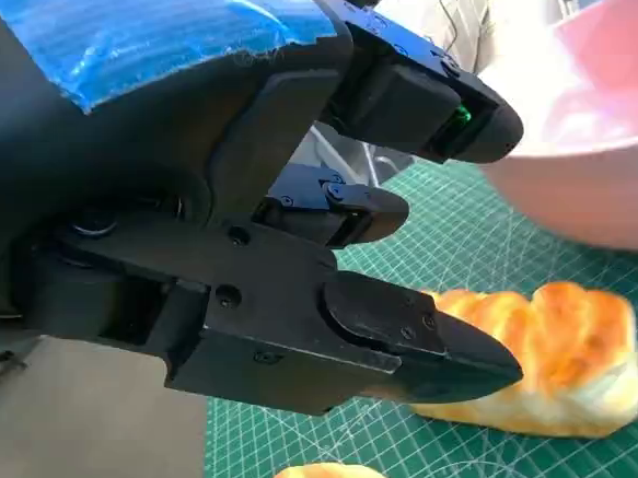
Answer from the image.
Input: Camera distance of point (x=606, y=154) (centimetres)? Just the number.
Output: 15.4
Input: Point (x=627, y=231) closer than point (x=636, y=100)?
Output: Yes.
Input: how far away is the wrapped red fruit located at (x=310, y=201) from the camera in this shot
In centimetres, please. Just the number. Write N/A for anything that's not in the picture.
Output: N/A
